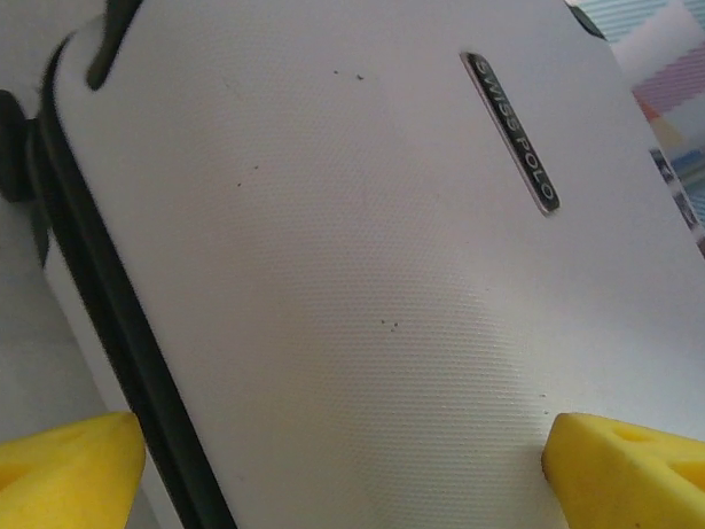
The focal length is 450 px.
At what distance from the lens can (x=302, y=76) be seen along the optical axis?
10.5 cm

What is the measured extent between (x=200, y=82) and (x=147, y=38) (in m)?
0.020

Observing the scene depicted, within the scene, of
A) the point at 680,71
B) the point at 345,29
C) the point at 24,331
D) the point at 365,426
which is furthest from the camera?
the point at 680,71

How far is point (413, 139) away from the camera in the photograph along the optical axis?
11.1 centimetres

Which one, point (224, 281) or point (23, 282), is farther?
point (23, 282)

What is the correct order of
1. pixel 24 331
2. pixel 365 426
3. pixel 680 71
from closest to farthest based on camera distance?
1. pixel 365 426
2. pixel 24 331
3. pixel 680 71

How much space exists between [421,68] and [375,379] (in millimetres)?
85

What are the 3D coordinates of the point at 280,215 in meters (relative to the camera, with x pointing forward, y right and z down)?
(0.098, -0.016, -0.011)

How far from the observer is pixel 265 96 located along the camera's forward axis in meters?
0.102

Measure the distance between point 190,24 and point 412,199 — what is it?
0.066 meters

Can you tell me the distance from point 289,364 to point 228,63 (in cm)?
7.0

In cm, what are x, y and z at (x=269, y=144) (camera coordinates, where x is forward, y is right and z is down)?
(10.0, -1.8, -2.7)

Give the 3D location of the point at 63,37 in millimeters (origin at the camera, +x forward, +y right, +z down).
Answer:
(309, -202, -159)

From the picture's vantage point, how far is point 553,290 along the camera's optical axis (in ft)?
0.404

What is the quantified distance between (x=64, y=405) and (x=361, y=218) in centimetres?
21.2

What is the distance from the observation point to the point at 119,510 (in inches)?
3.27

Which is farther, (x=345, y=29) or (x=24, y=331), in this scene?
(x=24, y=331)

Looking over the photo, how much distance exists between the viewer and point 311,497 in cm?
9.8

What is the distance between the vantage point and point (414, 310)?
0.096m

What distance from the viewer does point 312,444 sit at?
0.316 feet

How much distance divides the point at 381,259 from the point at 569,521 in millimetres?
63

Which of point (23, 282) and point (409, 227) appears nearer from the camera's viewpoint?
point (409, 227)

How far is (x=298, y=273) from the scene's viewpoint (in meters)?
0.096
